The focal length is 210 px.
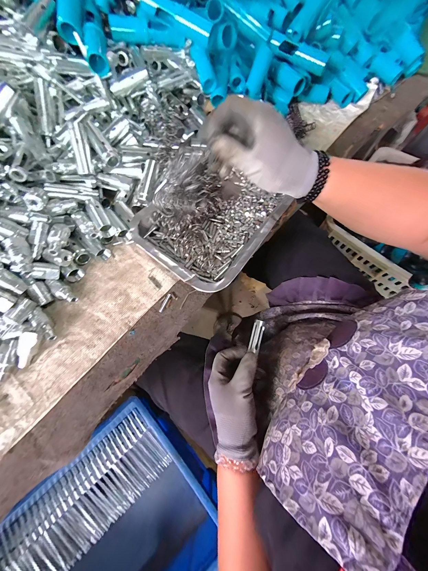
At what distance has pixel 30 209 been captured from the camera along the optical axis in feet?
0.955

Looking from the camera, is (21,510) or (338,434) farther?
(21,510)

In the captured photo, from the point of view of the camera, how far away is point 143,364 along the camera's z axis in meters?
0.291

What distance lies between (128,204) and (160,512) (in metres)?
0.615

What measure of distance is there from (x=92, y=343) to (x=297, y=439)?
10.64 inches

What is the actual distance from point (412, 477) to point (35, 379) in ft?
1.284

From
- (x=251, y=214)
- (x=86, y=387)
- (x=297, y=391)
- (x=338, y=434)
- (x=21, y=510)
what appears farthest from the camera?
(x=21, y=510)

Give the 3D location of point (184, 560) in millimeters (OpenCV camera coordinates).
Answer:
(-52, 485, 374)

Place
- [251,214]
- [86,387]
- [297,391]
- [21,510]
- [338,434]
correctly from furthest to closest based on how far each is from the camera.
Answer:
[21,510] → [251,214] → [86,387] → [297,391] → [338,434]

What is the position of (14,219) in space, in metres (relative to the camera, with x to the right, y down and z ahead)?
(-0.270, -0.089, 0.287)

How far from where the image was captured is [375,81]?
1.514ft

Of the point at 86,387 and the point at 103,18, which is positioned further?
the point at 103,18

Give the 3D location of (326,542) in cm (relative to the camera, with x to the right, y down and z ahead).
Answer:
(7.7, 17.5, 14.5)

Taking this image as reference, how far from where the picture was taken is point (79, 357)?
287mm

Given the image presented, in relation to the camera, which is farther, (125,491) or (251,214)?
(125,491)

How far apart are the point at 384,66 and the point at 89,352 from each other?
31.22 inches

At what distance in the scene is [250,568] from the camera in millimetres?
237

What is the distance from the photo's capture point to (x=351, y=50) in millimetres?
441

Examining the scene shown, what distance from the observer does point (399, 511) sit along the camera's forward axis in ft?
0.435

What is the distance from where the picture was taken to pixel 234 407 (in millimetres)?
289

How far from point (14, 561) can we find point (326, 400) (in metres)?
0.642

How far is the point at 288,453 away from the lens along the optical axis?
0.194 meters

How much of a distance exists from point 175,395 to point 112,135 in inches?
17.76
